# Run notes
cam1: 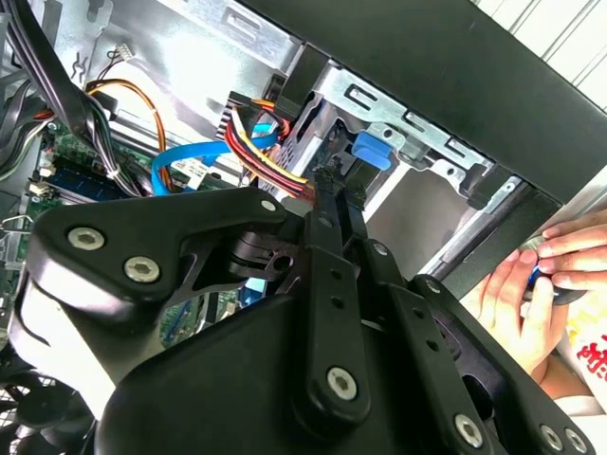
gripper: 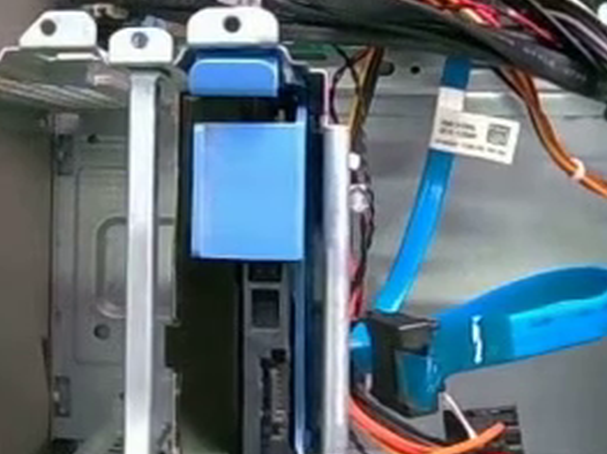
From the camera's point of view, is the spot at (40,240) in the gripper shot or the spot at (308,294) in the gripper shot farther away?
The spot at (40,240) in the gripper shot.
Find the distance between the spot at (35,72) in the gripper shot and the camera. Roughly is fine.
About 198 mm.
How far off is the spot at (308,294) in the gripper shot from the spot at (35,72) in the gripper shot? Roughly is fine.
About 77 mm.
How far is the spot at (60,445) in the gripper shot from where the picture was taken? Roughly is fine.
About 329 mm.
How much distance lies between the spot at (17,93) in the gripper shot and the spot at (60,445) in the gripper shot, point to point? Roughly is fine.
About 142 mm.
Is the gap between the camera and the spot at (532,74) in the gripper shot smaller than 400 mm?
Yes.
